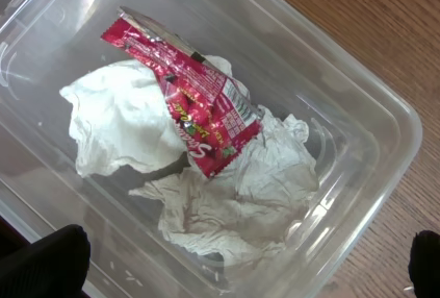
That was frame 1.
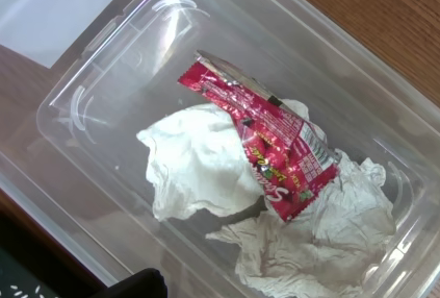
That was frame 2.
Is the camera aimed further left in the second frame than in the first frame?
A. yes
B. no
A
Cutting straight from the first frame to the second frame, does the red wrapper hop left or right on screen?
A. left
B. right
B
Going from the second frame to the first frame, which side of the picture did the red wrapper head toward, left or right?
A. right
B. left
B
